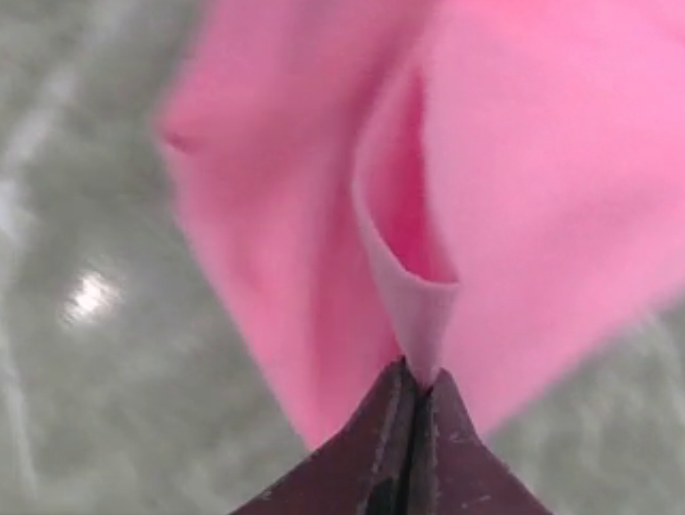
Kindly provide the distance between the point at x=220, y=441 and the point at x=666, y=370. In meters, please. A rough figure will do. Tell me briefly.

0.18m or so.

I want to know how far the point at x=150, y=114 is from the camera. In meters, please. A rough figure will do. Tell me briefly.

0.24m from the camera.

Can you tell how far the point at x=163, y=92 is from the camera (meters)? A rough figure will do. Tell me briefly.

About 0.24m from the camera.

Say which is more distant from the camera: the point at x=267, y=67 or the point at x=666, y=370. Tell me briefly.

The point at x=666, y=370 is deeper.

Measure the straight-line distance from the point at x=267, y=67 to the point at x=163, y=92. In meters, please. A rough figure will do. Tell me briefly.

It's about 0.03m.

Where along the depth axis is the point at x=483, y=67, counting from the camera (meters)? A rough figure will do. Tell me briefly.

0.25m, roughly.

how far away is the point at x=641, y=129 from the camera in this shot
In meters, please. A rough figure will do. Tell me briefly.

0.28m from the camera.

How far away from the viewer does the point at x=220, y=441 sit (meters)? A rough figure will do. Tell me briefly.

Its depth is about 0.27m.

